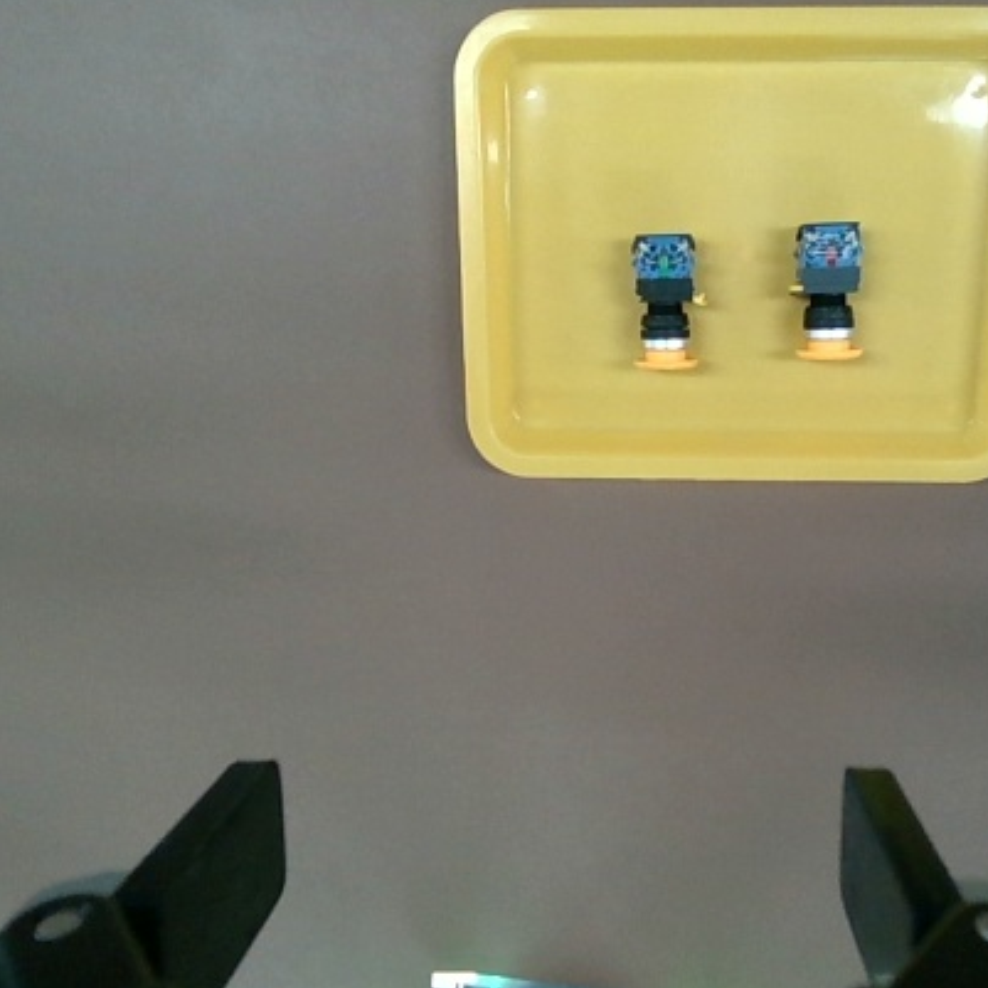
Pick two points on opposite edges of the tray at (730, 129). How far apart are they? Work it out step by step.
True span ~ 26.5 cm
Edge pixels: (758, 8), (758, 479)
Span in pixels = 479 - 8 = 471 px
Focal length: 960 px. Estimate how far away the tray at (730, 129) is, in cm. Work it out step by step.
Distance from the camera = focal length * true span / span in pixels = 960 * 26.5 / 471 = 54.0 cm
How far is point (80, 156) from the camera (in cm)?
57.4
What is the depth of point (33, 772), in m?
0.672
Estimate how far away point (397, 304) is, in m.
0.586
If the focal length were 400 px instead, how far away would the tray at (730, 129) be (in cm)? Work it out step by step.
Distance from the camera = focal length * true span / span in pixels = 400 * 26.5 / 471 = 22.5 cm
